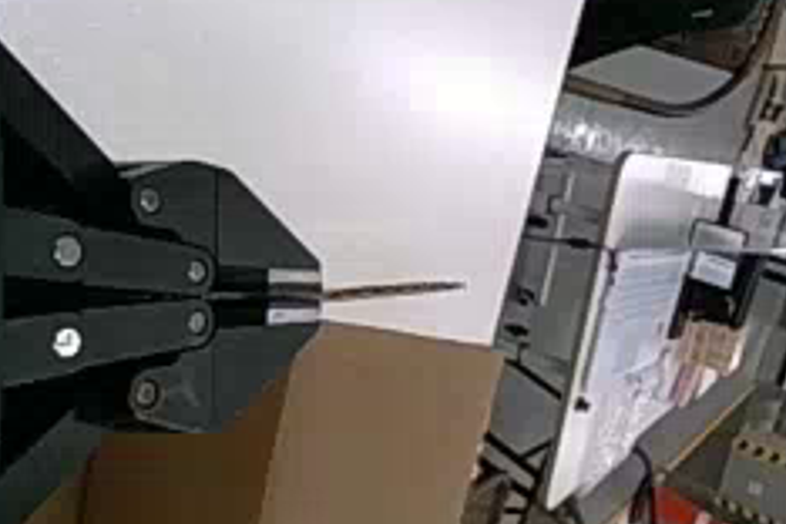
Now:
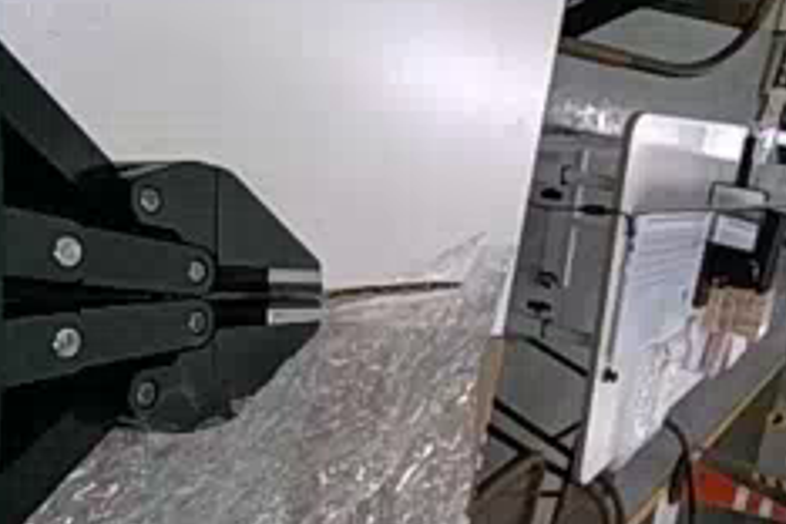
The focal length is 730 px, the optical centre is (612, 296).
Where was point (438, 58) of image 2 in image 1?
[446, 114]
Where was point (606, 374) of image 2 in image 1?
[579, 403]
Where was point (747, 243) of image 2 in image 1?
[724, 280]
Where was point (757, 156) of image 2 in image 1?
[740, 196]
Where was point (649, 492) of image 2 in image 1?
[611, 512]
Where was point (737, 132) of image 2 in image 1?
[722, 172]
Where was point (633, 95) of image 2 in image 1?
[622, 120]
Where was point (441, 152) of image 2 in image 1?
[441, 201]
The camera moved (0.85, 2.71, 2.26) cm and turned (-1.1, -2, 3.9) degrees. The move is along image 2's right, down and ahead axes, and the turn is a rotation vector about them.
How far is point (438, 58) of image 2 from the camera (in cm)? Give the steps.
Same point in image 1: (446, 114)
Lens distortion: small
Without the rotation = (446, 114) rotated by (1.1, 2, -3.9) degrees = (459, 111)
Disparity in y = 111 - 58 = 53 px
Pixels from centre = 111 - 296 = -185 px
Depth = (focal length * move down - pixels from centre * move ahead) / disparity = (730 * 2.71 - (-185) * 2.26) / 53 = (1978.3 - (-418.1)) / 53 = 2396.4 / 53 = 45.2 cm
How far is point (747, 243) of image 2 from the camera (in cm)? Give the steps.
Same point in image 1: (724, 280)
Lens distortion: small
Without the rotation = (724, 280) rotated by (1.1, 2, -3.9) degrees = (748, 257)
Disparity in y = 257 - 243 = 14 px
Pixels from centre = 257 - 296 = -39 px
Depth = (focal length * move down - pixels from centre * move ahead) / disparity = (730 * 2.71 - (-39) * 2.26) / 14 = (1978.3 - (-88.14)) / 14 = 2066.44 / 14 = 147.6 cm
